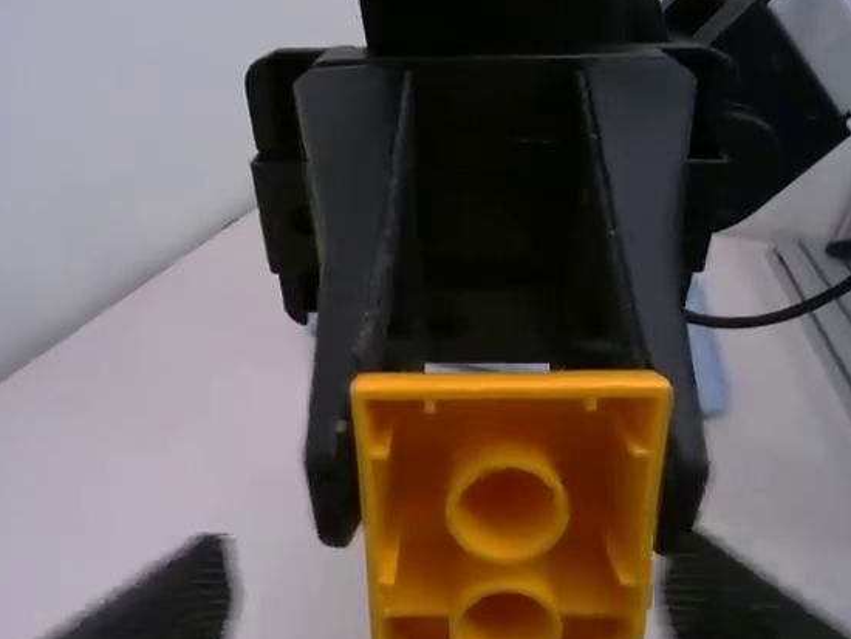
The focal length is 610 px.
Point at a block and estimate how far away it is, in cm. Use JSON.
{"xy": [509, 485], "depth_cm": 7.2}
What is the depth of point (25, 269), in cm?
49.1
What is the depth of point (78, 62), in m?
0.50
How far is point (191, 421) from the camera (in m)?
0.44
